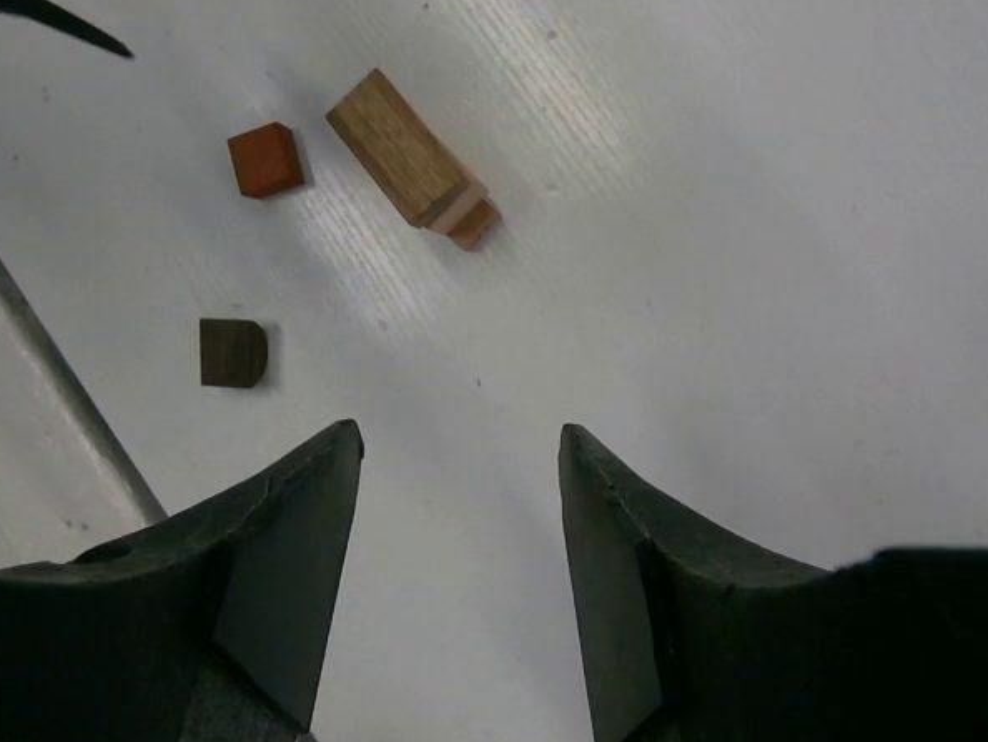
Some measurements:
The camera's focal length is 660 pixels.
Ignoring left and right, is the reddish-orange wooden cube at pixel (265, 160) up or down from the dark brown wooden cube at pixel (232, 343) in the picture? Up
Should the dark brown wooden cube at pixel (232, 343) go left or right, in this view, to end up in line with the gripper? Right
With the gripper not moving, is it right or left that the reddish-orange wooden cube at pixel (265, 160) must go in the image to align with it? Right
